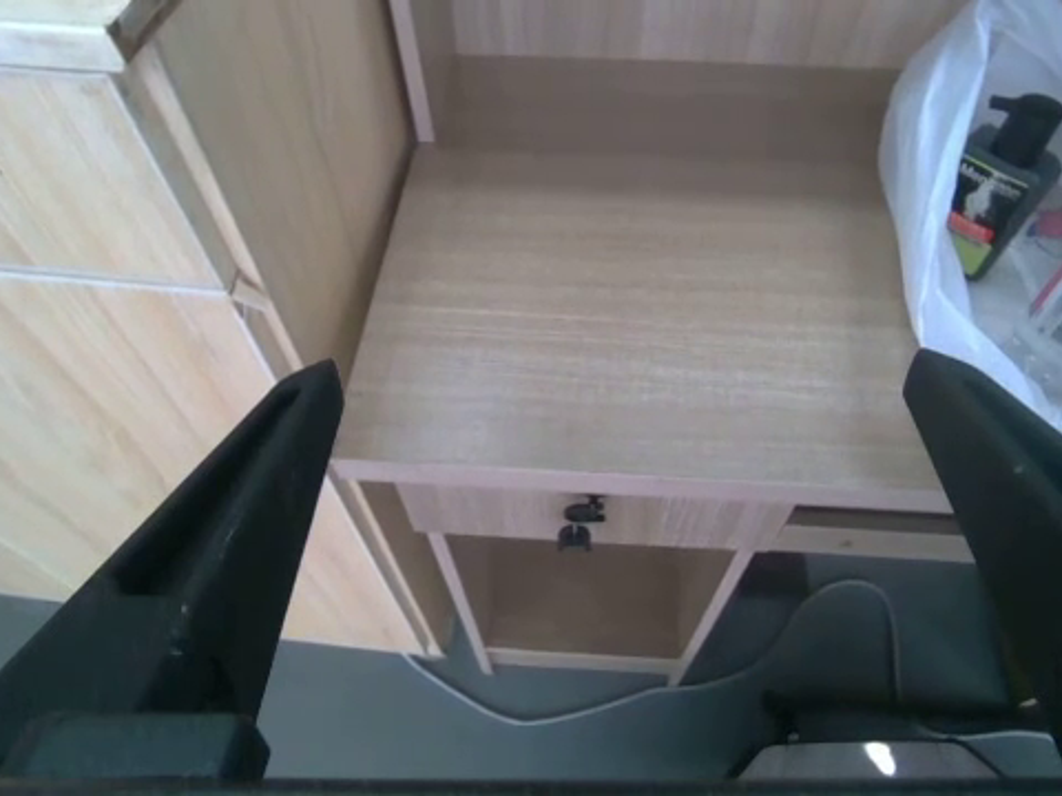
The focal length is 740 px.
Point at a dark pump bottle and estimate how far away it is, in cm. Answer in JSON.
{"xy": [1007, 175], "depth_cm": 49.9}
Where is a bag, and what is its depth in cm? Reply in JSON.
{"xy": [1018, 47], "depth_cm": 54.0}
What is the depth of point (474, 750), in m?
1.040
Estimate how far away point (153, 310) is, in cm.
43.4
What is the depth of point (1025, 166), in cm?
49.5
